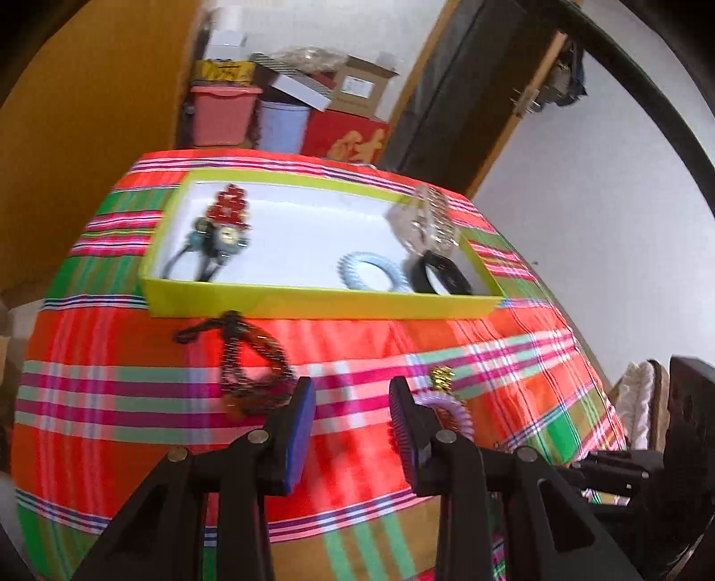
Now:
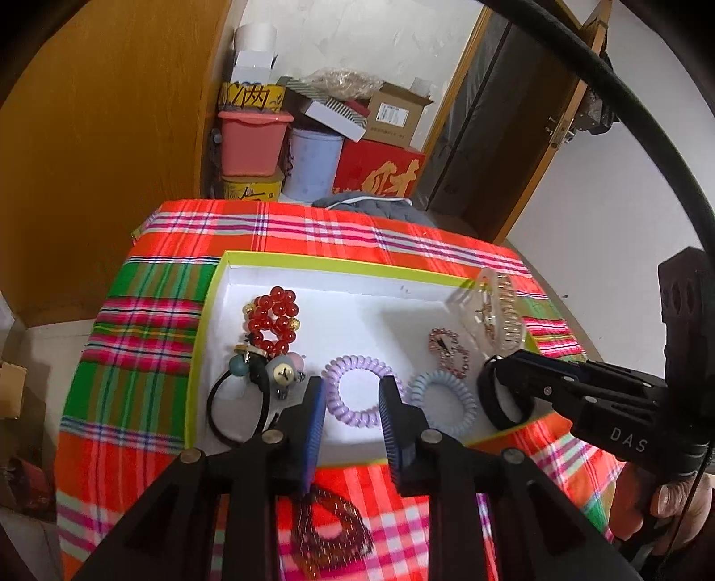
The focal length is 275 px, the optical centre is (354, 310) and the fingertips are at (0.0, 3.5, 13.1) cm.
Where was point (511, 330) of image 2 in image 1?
[443, 233]
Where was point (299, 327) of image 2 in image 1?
[250, 219]
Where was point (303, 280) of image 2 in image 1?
[256, 191]
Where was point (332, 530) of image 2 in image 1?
[257, 372]
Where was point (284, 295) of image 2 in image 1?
[237, 192]
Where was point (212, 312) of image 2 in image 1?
[176, 211]
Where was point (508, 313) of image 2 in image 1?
[439, 218]
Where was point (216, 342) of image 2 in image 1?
[178, 231]
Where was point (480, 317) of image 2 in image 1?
[416, 227]
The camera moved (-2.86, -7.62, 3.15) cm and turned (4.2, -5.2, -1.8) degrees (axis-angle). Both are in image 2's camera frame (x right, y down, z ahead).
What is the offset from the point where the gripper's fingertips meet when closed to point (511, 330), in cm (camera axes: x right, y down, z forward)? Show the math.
In image 1: (443, 233)
Lens distortion: too large to triangulate
Estimated depth: about 21.9 cm
Right of the camera: about 14.2 cm
Down from the camera: about 1.8 cm
From the fingertips = (right, down, depth) - fingertips = (14.2, 1.8, 21.9) - (0.0, 3.5, 13.1) = (14.2, -1.7, 8.8) cm
Would closing now pinch that exact spot? no
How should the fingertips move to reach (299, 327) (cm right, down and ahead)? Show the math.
In image 1: (250, 219)
Lens distortion: too large to triangulate
Estimated depth: about 19.2 cm
Right of the camera = (x - centre x) * depth / focal length = (299 - 354) * 19.2 / 275 = -3.8 cm
Down from the camera = (y - centre y) * depth / focal length = (327 - 310) * 19.2 / 275 = 1.2 cm
From the fingertips = (right, down, depth) - fingertips = (-3.8, 1.2, 19.2) - (0.0, 3.5, 13.1) = (-3.8, -2.3, 6.1) cm
Would closing now pinch that exact spot? no
